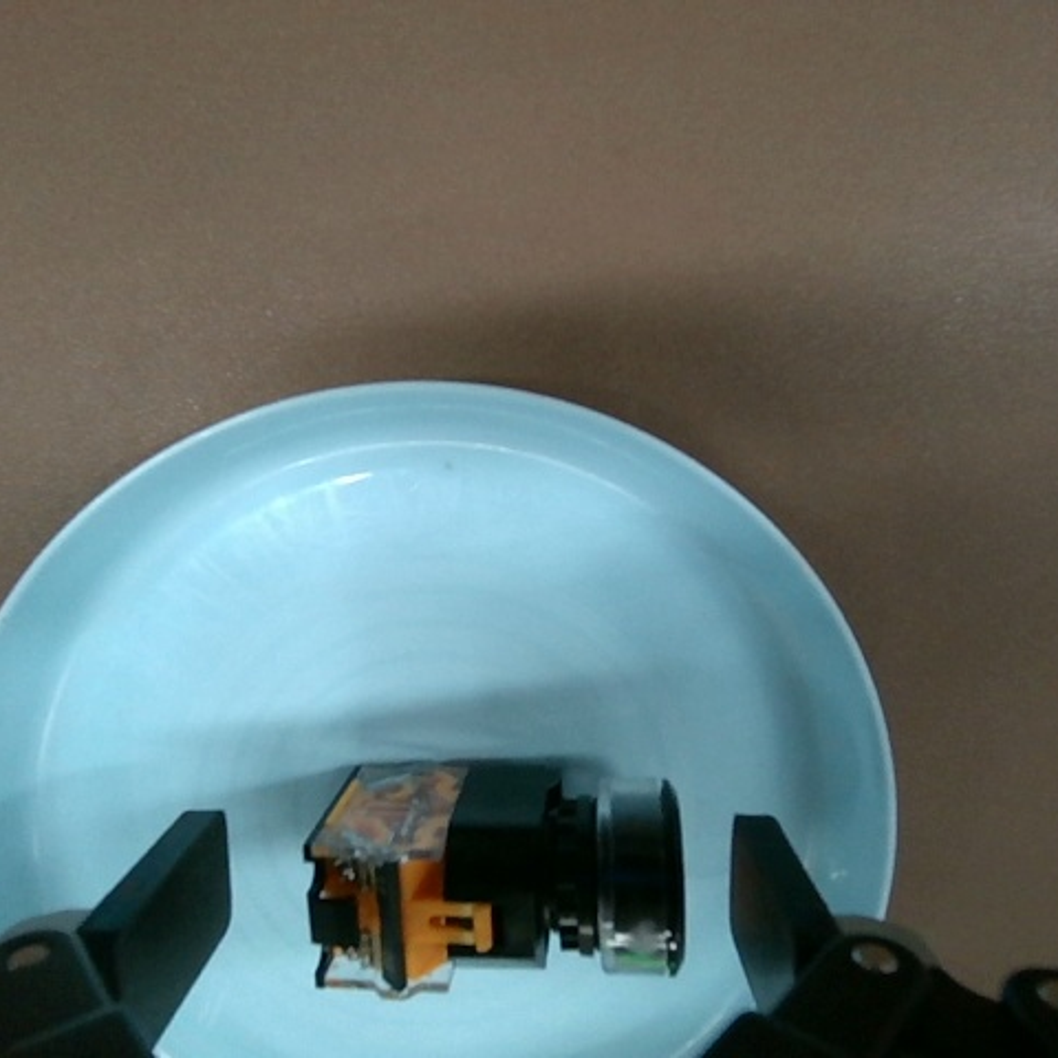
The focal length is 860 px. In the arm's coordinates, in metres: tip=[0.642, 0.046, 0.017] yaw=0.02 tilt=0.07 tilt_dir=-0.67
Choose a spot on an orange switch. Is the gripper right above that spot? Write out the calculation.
Orange switch: pixel (486, 871)
Going straight down, the gripper lands at: (480, 861)
Error right in the image ≈ 0.001 m
Error up in the image ≈ 0.006 m
Image right, in the arm's axes = (cos(yaw), sin(yaw)) = (cos(0.02), sin(0.02)) = (1.000, 0.020)
Image up, in the arm's axes = (-sin(yaw), cos(yaw)) = (-0.020, 1.000)
Move = error right × image right + error up × image up = 0.001 × (1.000, 0.020) + 0.006 × (-0.020, 1.000) = (0.001, 0.006) m
New position = tip + move = (0.642, 0.046) + (0.001, 0.006) = (0.643, 0.052) m
Length of the move = √(0.001² + 0.006²) = 0.006 m
Lined up (within 0.02 m)? 0.006 < 0.02, so yes
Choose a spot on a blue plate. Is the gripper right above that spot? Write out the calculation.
Blue plate: pixel (155, 620)
Going straight down, the gripper lands at: (480, 861)
Error right in the image ≈ -0.063 m
Error up in the image ≈ 0.046 m
Image right, in the arm's axes = (cos(yaw), sin(yaw)) = (cos(0.02), sin(0.02)) = (1.000, 0.020)
Image up, in the arm's axes = (-sin(yaw), cos(yaw)) = (-0.020, 1.000)
Move = error right × image right + error up × image up = -0.063 × (1.000, 0.020) + 0.046 × (-0.020, 1.000) = (-0.064, 0.045) m
New position = tip + move = (0.642, 0.046) + (-0.064, 0.045) = (0.578, 0.091) m
Length of the move = √((-0.064)² + 0.045²) = 0.078 m
Lined up (within 0.02 m)? 0.078 ≥ 0.02, so no
